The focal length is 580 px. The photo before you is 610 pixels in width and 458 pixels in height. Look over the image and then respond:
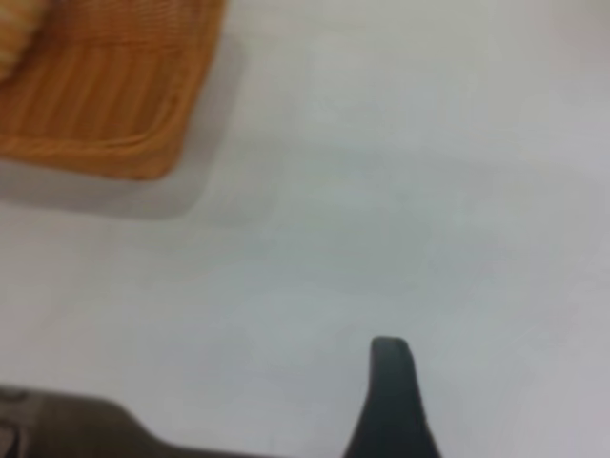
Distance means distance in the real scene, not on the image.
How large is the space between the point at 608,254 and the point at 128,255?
36.3 cm

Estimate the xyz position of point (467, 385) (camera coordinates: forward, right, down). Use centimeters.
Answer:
(39.9, 11.5, 10.4)

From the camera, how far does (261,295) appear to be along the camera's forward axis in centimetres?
42.8

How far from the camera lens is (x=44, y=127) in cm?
48.1

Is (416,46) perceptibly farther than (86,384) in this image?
Yes

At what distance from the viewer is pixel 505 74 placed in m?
0.510

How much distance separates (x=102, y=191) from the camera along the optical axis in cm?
46.6

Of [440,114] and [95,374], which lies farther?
[440,114]

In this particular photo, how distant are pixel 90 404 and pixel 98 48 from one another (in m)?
0.307

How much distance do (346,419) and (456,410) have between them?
74 millimetres

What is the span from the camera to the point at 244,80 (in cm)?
51.1

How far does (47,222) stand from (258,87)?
207 millimetres

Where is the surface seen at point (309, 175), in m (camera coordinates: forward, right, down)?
(0.472, 0.008, -0.048)

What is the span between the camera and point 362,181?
468mm

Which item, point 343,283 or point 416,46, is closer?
point 343,283

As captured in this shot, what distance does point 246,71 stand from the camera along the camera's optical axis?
1.692ft

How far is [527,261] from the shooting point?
0.439 m

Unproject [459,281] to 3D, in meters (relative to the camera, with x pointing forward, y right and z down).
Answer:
(0.432, 0.119, 0.035)

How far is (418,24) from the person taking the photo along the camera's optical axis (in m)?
0.534

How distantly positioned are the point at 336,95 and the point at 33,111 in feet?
0.837
